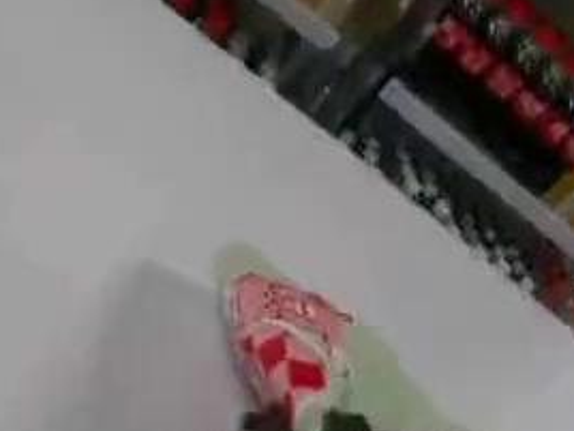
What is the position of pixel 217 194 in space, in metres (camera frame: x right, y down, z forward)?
(-0.037, -0.011, 0.370)

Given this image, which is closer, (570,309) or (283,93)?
(283,93)

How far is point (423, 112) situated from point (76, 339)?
1.115 metres

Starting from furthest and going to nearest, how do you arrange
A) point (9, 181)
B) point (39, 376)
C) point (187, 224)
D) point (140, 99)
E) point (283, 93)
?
point (283, 93), point (140, 99), point (187, 224), point (9, 181), point (39, 376)

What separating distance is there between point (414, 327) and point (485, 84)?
3.177ft

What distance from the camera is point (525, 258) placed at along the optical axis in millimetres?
1615

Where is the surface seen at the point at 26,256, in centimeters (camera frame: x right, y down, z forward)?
(-9.2, 1.5, 24.5)

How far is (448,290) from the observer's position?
0.504 metres

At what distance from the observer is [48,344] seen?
225 millimetres

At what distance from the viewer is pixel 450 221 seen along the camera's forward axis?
1.437m

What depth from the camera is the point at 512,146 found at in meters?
1.372

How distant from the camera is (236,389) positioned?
274 millimetres

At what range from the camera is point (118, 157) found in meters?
0.329

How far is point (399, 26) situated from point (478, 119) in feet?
1.007

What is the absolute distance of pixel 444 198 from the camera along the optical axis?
1514mm

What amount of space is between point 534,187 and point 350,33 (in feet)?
1.672

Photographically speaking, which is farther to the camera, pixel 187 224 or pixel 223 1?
pixel 223 1

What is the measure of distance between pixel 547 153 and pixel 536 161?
0.026m

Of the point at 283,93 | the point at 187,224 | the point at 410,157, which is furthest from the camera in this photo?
the point at 410,157

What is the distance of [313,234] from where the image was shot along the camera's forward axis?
41.8 centimetres

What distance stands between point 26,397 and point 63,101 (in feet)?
0.547

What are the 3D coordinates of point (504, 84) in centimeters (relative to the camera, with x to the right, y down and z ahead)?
(38.8, -23.2, 129.1)

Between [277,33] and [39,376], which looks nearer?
[39,376]
